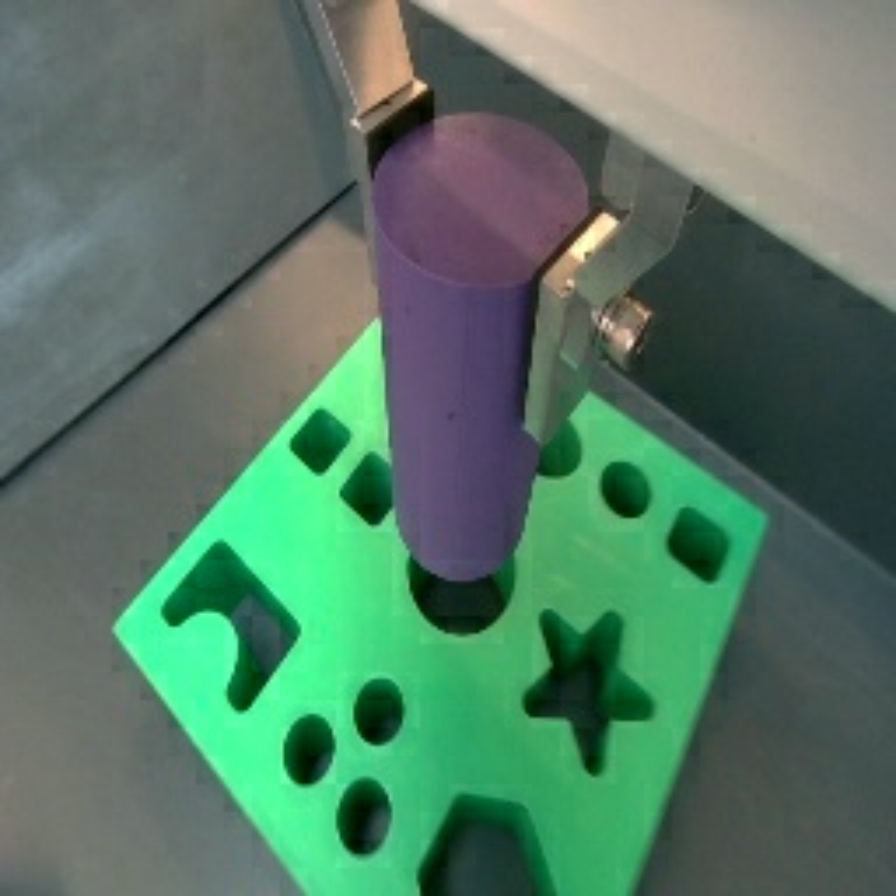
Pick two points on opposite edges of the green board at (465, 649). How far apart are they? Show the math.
Real span ≈ 24.0 cm
Edges: (183, 546), (692, 733)
Span in the image = √((692 − 183)² + (733 − 546)²) = 542 px
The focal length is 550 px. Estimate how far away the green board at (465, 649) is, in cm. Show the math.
Distance = focal length × real span ÷ span in the image = 550 × 24.0 ÷ 542 = 24.4 cm
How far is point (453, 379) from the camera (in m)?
0.127
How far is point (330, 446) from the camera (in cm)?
31.9
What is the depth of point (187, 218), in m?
0.410
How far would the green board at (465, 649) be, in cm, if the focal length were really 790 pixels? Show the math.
Distance = focal length × real span ÷ span in the image = 790 × 24.0 ÷ 542 = 35.0 cm
